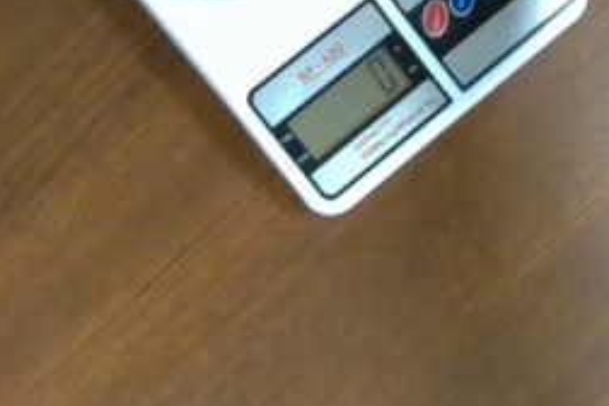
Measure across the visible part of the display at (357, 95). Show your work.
Real span ≈ 4.9 cm
Endpoints: (302, 140), (395, 66)
Apparent span = √((395 − 302)² + (140 − 66)²) = 119 px
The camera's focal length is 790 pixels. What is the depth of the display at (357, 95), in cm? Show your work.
Depth = focal length × real span / apparent span = 790 × 4.9 / 119 = 32.5 cm
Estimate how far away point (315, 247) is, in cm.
33.4
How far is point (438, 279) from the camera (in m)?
0.335
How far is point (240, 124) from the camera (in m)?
0.320
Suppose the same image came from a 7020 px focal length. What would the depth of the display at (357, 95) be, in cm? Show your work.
Depth = focal length × real span / apparent span = 7020 × 4.9 / 119 = 289.1 cm
